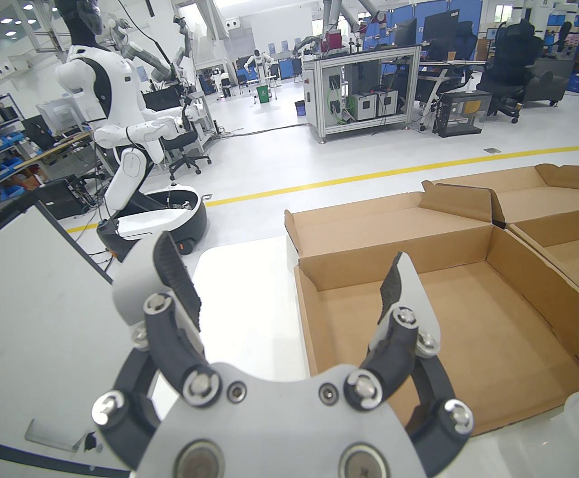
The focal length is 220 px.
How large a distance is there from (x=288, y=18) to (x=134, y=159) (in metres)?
5.881

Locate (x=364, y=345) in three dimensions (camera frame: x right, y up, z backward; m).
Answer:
(0.107, -0.133, -0.276)

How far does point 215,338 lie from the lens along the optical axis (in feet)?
1.098

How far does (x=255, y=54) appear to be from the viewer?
4.898 meters

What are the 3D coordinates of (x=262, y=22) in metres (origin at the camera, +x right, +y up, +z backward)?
(-0.458, 5.132, -4.774)

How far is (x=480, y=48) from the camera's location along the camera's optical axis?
3.459 m

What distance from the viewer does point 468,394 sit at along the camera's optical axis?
0.710 feet

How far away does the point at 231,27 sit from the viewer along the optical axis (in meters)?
4.899

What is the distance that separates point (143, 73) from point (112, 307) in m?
4.641

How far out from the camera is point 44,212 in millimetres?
397

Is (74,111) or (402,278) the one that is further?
(74,111)

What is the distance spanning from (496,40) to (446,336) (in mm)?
3968

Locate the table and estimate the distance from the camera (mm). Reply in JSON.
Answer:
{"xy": [245, 281], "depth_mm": 413}

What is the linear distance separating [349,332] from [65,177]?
11.399ft

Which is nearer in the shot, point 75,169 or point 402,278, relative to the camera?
point 402,278

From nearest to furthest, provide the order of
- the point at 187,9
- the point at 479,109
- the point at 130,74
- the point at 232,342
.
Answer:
the point at 232,342, the point at 130,74, the point at 479,109, the point at 187,9

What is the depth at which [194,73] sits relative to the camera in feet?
11.558

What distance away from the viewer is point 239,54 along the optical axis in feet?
17.503
